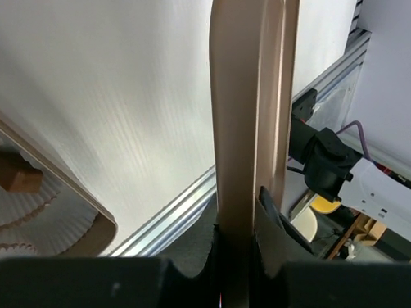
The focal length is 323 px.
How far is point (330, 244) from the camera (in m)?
2.522
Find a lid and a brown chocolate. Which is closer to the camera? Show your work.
Lid: pixel (253, 81), depth ~ 7.7 cm
Brown chocolate: pixel (15, 174), depth ~ 20.2 cm
Comparison: 7.7 < 20.2
Answer: lid
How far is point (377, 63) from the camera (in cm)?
70.8
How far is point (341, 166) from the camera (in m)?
0.464
